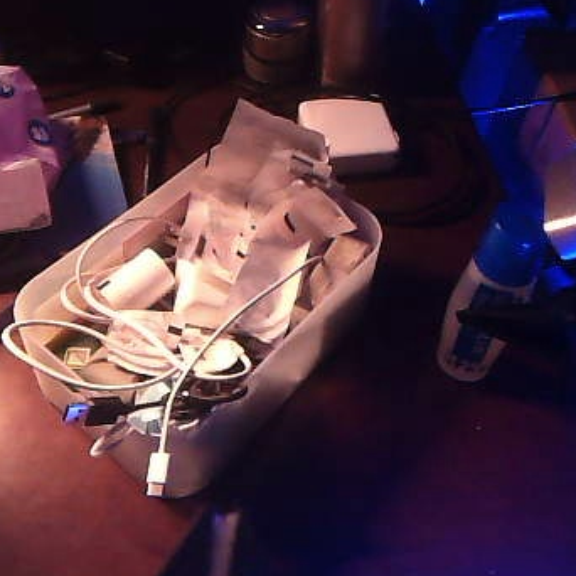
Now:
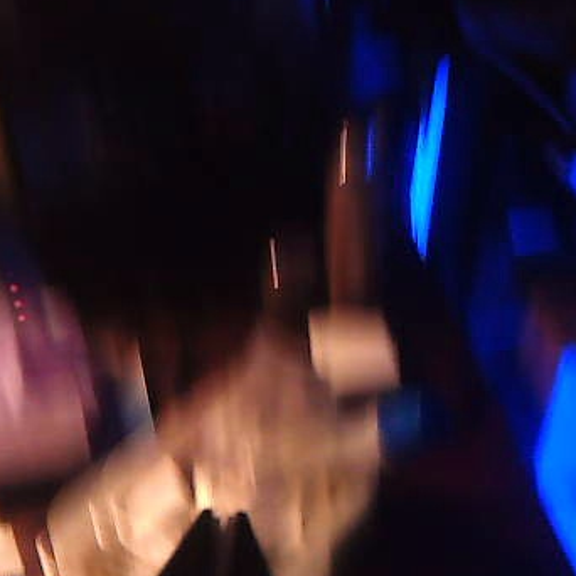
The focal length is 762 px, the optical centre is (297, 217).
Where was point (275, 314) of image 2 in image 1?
[258, 82]
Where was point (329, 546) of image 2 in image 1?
[320, 330]
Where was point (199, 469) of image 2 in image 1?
[178, 246]
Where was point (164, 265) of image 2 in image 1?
[130, 20]
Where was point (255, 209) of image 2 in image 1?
out of view
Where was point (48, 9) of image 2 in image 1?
out of view
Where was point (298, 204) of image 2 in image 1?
out of view
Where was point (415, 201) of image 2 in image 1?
out of view
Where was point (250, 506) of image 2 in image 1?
[235, 287]
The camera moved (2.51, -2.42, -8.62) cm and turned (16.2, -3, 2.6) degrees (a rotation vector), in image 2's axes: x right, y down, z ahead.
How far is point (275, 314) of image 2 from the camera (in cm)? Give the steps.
Match in image 1: (258, 82)
Lens distortion: small
Without the rotation = (258, 82) rotated by (-16.2, 3, -2.6) degrees = (297, 300)
Shift in x = 297 - 275 = 22 px
Pixels from centre = 297 - 297 = 0 px
Depth = (focal length * move right - pixels from centre * move ahead) / shift = (762 * 2.51 - 0 * (-8.62)) / 22 = (1912.62 - 0) / 22 = 1912.62 / 22 = 86.9 cm
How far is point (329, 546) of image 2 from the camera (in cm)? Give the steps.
Match in image 1: (320, 330)
Lens distortion: small
Without the rotation = (320, 330) rotated by (-16.2, 3, -2.6) degrees = (375, 565)
Shift in x = 375 - 329 = 46 px
Pixels from centre = 375 - 297 = 78 px
Depth = (focal length * move right - pixels from centre * move ahead) / shift = (762 * 2.51 - 78 * (-8.62)) / 46 = (1912.62 - (-672.36)) / 46 = 2584.98 / 46 = 56.2 cm
